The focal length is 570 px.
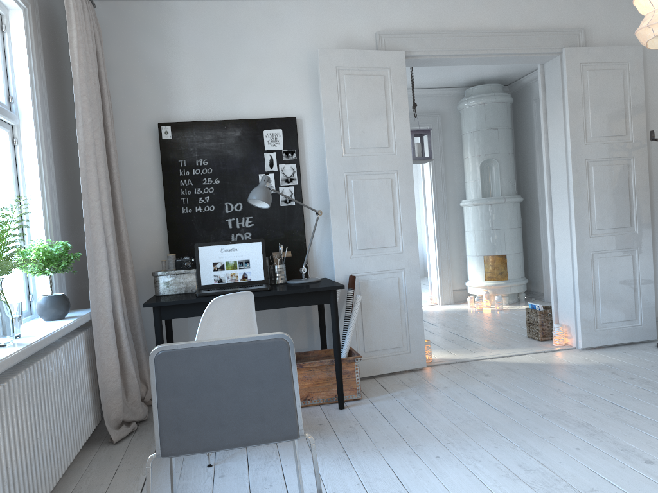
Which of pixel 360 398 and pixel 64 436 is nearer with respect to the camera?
pixel 64 436

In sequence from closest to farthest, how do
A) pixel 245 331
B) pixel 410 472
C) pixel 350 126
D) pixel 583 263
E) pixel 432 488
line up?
pixel 432 488
pixel 410 472
pixel 245 331
pixel 350 126
pixel 583 263

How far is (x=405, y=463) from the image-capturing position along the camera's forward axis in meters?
2.61

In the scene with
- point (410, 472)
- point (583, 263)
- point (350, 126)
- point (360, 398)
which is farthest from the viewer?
point (583, 263)

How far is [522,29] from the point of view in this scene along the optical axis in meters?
4.33

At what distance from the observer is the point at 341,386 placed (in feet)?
11.3

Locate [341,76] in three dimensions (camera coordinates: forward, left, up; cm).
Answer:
(399, -9, 127)

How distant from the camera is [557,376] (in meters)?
3.82

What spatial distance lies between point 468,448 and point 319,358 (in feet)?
4.51

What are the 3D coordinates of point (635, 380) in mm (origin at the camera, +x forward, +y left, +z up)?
(3598, -1937, -780)

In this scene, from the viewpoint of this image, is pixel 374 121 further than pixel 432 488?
Yes

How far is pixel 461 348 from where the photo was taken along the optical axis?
485 cm

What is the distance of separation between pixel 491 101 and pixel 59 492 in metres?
6.17

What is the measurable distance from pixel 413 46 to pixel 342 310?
2003 mm

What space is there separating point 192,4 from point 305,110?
3.45 ft

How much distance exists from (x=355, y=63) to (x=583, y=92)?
5.96 feet

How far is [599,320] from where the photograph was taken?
4479mm

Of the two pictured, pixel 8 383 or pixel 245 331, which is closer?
pixel 8 383

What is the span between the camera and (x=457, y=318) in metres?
6.39

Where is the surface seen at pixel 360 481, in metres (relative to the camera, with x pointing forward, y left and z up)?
(2.46, -0.14, -0.97)

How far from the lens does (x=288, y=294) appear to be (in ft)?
11.1

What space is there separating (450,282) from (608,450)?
16.2 feet

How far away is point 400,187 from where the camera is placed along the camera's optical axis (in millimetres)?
4148
